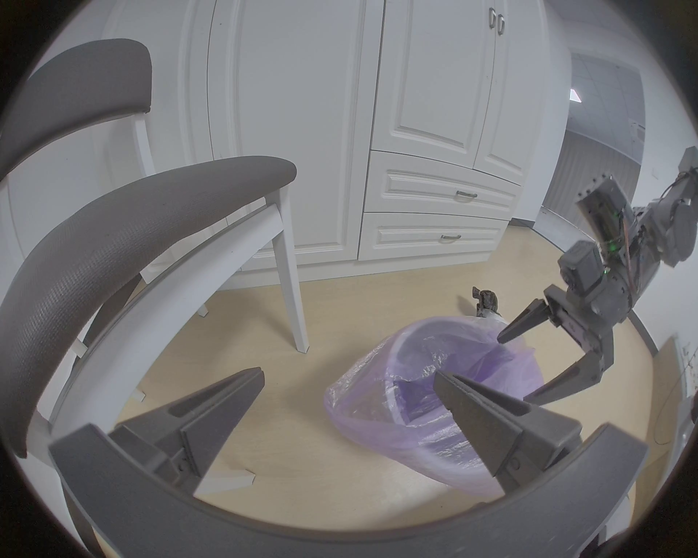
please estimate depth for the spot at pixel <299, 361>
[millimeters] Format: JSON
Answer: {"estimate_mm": 454}
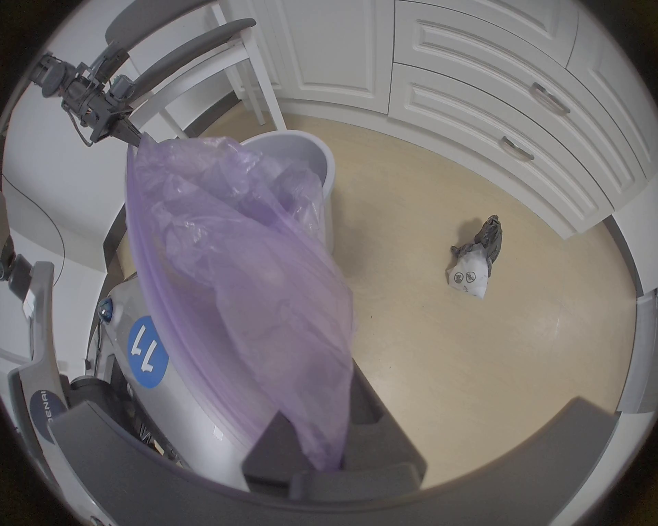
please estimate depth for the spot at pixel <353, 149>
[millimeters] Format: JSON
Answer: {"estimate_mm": 534}
